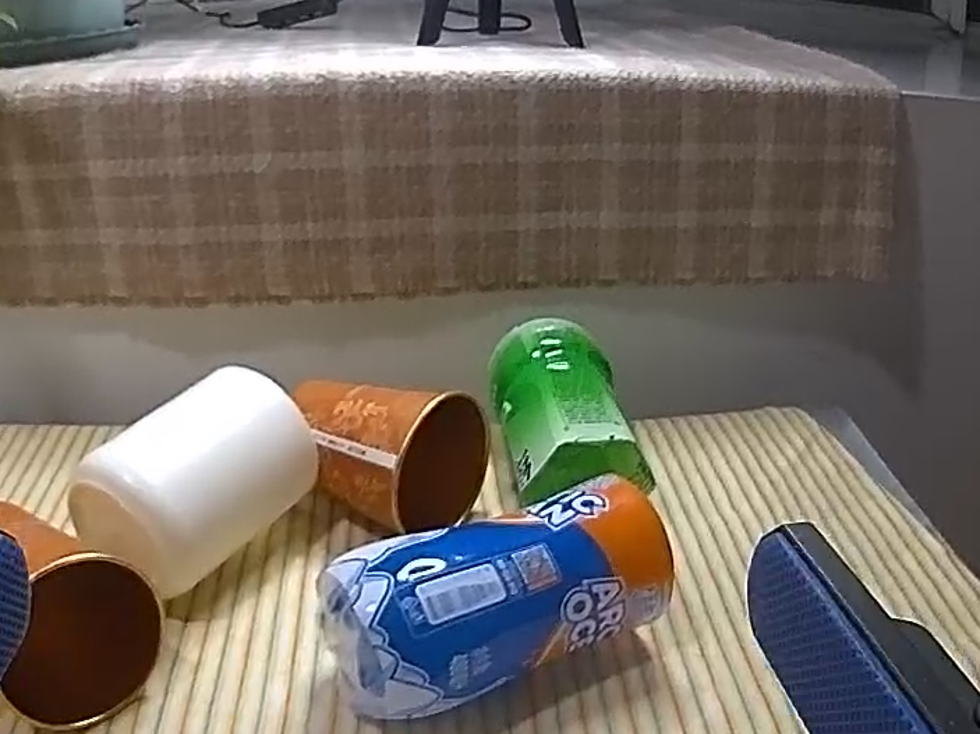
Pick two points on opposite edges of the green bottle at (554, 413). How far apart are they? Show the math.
Actual size ≈ 6.2 cm
Edge pixels: (497, 426), (619, 399)
Size in pixels = √((619 − 497)² + (426 − 399)²) = 125 px
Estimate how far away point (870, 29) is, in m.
1.200
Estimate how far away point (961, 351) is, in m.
0.534
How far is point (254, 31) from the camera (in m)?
0.631
